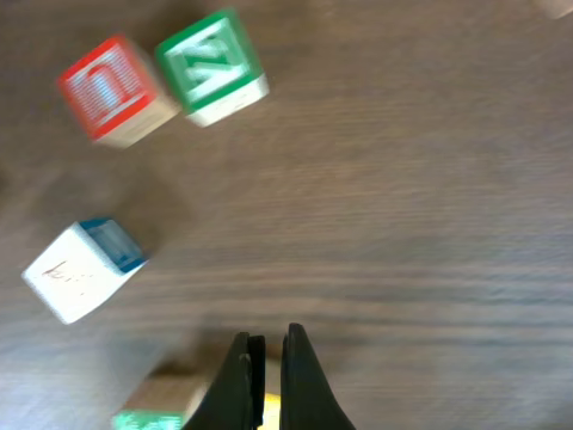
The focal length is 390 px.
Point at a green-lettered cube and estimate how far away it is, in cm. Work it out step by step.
Position in the image: (207, 57)
Endpoints: (172, 89), (252, 49)
Span in pixels = sqrt((252 - 172)^2 + (89 - 49)^2) = 89 px
Actual span: about 3.4 cm
Distance from the camera = focal length * actual span / span in pixels = 390 * 3.4 / 89 = 14.9 cm
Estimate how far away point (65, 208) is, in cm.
19.0
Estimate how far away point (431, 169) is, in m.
0.170
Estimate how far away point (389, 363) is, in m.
0.179
